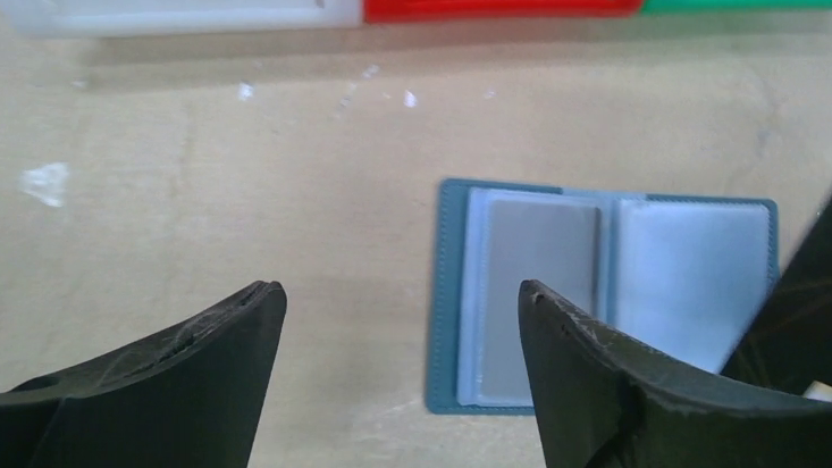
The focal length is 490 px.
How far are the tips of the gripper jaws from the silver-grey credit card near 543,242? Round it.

~10 centimetres.

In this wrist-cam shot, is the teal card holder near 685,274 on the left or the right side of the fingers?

Right.

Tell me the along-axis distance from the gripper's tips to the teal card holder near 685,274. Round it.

~5 centimetres.

